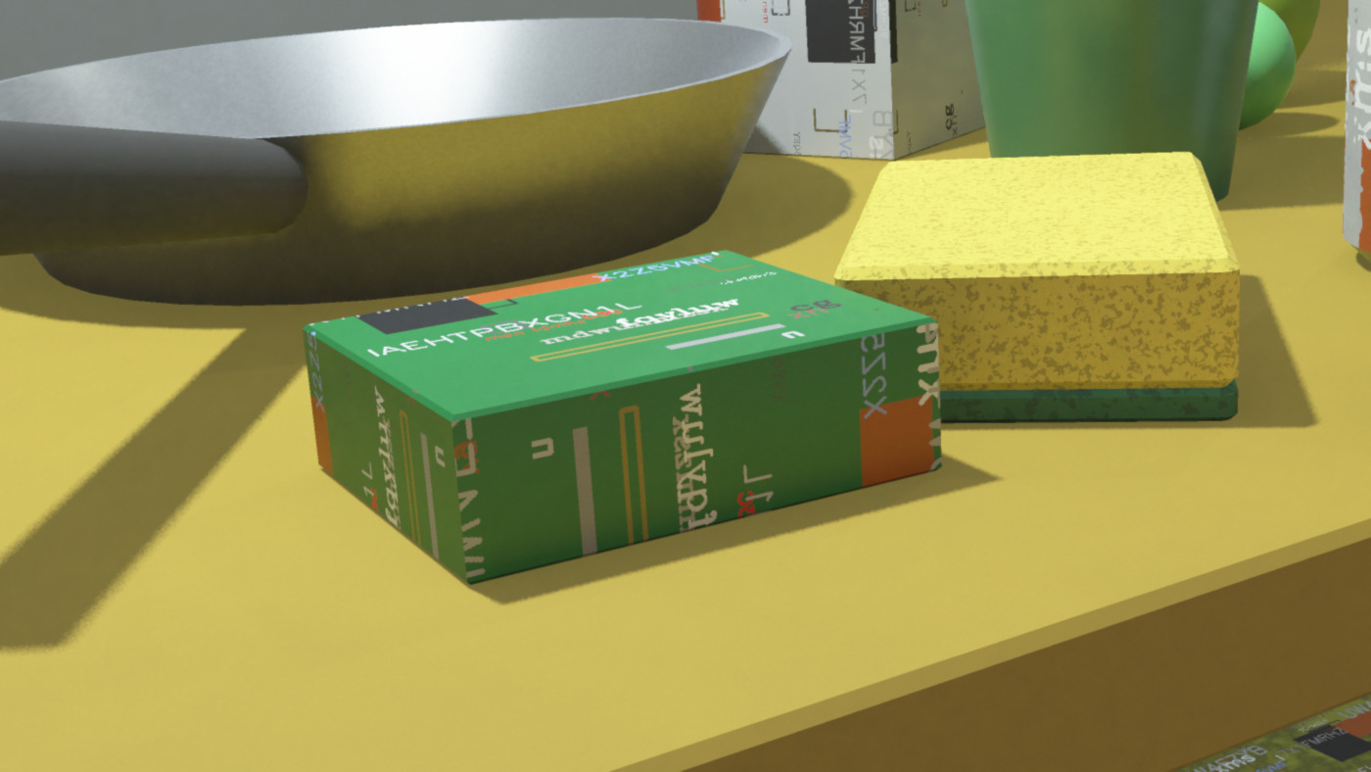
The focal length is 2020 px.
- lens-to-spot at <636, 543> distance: 32 cm
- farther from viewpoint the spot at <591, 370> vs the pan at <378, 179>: the pan at <378, 179>
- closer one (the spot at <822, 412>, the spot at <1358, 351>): the spot at <822, 412>
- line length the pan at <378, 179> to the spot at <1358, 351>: 22 cm
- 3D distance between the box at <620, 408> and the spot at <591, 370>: 1 cm
